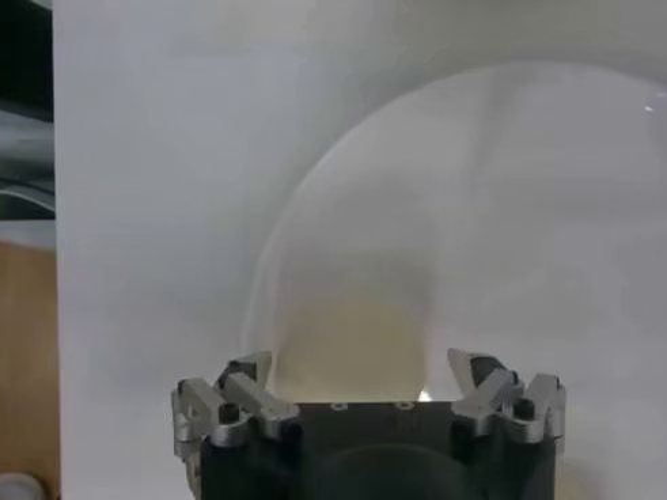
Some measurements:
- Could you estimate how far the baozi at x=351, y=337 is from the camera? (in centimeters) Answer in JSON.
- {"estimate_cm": 25}
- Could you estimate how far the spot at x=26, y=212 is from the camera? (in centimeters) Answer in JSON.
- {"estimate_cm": 79}
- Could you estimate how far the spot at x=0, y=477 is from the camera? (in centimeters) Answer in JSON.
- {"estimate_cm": 100}
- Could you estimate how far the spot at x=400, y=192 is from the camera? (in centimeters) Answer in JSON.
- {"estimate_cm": 25}
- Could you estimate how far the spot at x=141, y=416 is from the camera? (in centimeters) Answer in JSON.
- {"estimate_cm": 26}
